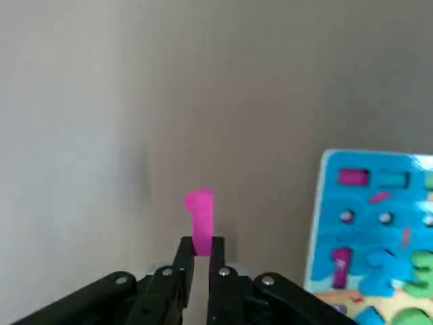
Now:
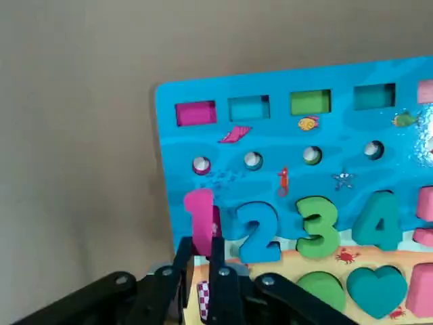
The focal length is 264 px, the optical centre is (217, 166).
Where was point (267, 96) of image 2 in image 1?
[410, 173]
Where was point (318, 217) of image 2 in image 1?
[427, 268]
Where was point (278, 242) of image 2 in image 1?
[393, 283]
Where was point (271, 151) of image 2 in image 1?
[402, 213]
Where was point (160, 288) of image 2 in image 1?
on the gripper
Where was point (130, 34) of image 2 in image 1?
[311, 105]
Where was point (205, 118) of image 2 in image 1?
[359, 181]
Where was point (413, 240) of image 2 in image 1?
out of view
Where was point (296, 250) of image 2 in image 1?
[404, 290]
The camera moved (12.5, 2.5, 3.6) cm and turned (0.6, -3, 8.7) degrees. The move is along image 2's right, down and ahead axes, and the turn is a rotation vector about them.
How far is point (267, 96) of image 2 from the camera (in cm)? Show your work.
Same point in image 1: (410, 173)
Lens distortion: small
Without the rotation = (410, 173) rotated by (-0.6, 3, -8.7) degrees = (431, 145)
Shift in x = 431 − 267 = 164 px
Pixels from centre = 431 − 217 = 214 px
Depth = (focal length × move right − pixels from centre × move ahead) / shift = (264 × 12.5 − 214 × 3.6) / 164 = (3300 − 770.4) / 164 = 2529.6 / 164 = 15.4 cm
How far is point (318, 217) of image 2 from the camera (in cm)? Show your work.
Same point in image 1: (427, 268)
Lens distortion: small
Without the rotation = (427, 268) rotated by (-0.6, 3, -8.7) degrees = (466, 240)
Shift in x = 466 − 318 = 148 px
Pixels from centre = 466 − 217 = 249 px
Depth = (focal length × move right − pixels from centre × move ahead) / shift = (264 × 12.5 − 249 × 3.6) / 148 = (3300 − 896.4) / 148 = 2403.6 / 148 = 16.2 cm
